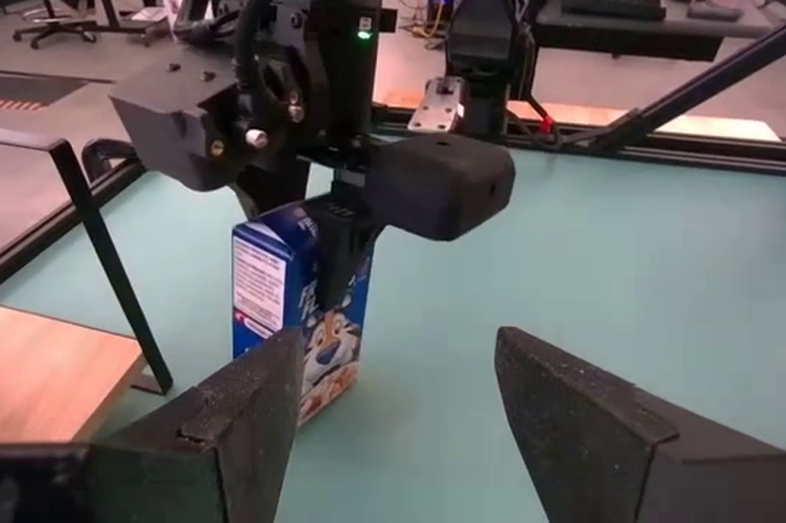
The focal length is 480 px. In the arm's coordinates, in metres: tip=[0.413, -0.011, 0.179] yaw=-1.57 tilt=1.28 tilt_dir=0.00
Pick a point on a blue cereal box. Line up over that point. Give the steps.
Blue cereal box: at (299, 312)
Going straight down, the gripper lands: below the picture
Gap right in the picture ~ -0.039 m
Gap up in the picture ~ 0.097 m
Picture right, in the arm's axes = (cos(yaw), sin(yaw)) = (cos(-1.57), sin(-1.57)) = (0.001, -1.000)
Picture up, in the arm's axes = (-sin(yaw), cos(yaw)) = (1.000, 0.001)
Move = gap right * picture right + gap up * picture up = -0.039 * (0.001, -1.000) + 0.097 * (1.000, 0.001) = (0.097, 0.039) m
New position = tip + move = (0.413, -0.011) + (0.097, 0.039) = (0.510, 0.028) m
Distance to move = sqrt(0.097**2 + 0.039**2) = 0.105 m
Lined up before moving (within 0.02 m)? 0.105 >= 0.02, so no
